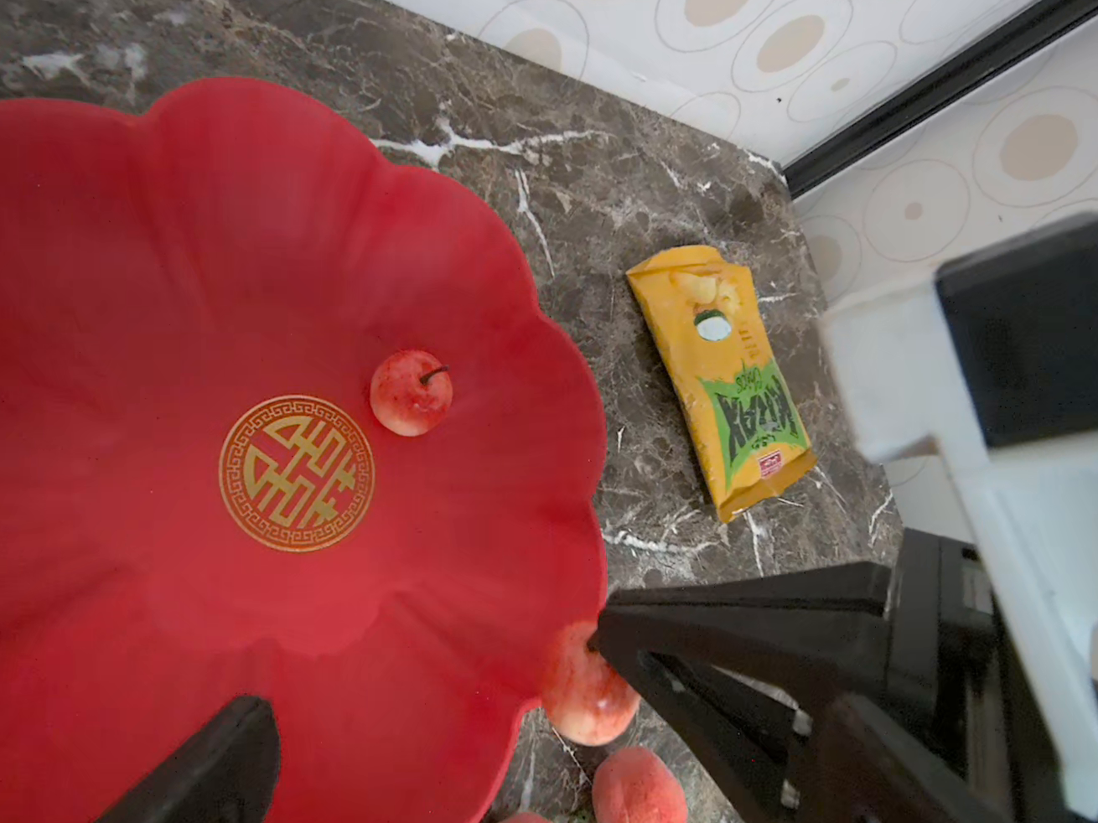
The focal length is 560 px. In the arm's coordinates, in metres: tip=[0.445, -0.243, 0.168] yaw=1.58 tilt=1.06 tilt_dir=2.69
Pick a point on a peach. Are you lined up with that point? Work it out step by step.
Peach: pixel (642, 813)
Going straight down, the gripper lands at: (299, 703)
Error right in the picture ≈ 0.150 m
Error up in the picture ≈ -0.044 m
Picture right, in the arm's axes = (cos(yaw), sin(yaw)) = (cos(1.58), sin(1.58)) = (-0.009, 1.000)
Picture up, in the arm's axes = (-sin(yaw), cos(yaw)) = (-1.000, -0.009)
Move = error right × picture right + error up × picture up = 0.150 × (-0.009, 1.000) + (-0.044) × (-1.000, -0.009) = (0.043, 0.150) m
New position = tip + move = (0.445, -0.243) + (0.043, 0.150) = (0.488, -0.093) m
Distance to move = √(0.043² + 0.150²) = 0.156 m
Lined up (within 0.02 m)? 0.156 ≥ 0.02, so no
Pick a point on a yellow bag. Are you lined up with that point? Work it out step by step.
Yellow bag: pixel (698, 296)
Going straight down, the gripper lands at: (299, 703)
Error right in the picture ≈ 0.245 m
Error up in the picture ≈ 0.254 m
Picture right, in the arm's axes = (cos(yaw), sin(yaw)) = (cos(1.58), sin(1.58)) = (-0.009, 1.000)
Picture up, in the arm's axes = (-sin(yaw), cos(yaw)) = (-1.000, -0.009)
Move = error right × picture right + error up × picture up = 0.245 × (-0.009, 1.000) + 0.254 × (-1.000, -0.009) = (-0.256, 0.243) m
New position = tip + move = (0.445, -0.243) + (-0.256, 0.243) = (0.189, 0.000) m
Distance to move = √((-0.256)² + 0.243²) = 0.353 m
Lined up (within 0.02 m)? 0.353 ≥ 0.02, so no
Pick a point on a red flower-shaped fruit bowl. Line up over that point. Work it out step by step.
Red flower-shaped fruit bowl: pixel (95, 516)
Going straight down, the gripper lands at: (299, 703)
Error right in the picture ≈ -0.070 m
Error up in the picture ≈ 0.053 m
Picture right, in the arm's axes = (cos(yaw), sin(yaw)) = (cos(1.58), sin(1.58)) = (-0.009, 1.000)
Picture up, in the arm's axes = (-sin(yaw), cos(yaw)) = (-1.000, -0.009)
Move = error right × picture right + error up × picture up = -0.070 × (-0.009, 1.000) + 0.053 × (-1.000, -0.009) = (-0.052, -0.070) m
New position = tip + move = (0.445, -0.243) + (-0.052, -0.070) = (0.393, -0.313) m
Distance to move = √((-0.052)² + (-0.070)²) = 0.087 m
Lined up before the move (within 0.02 m)? 0.087 ≥ 0.02, so no
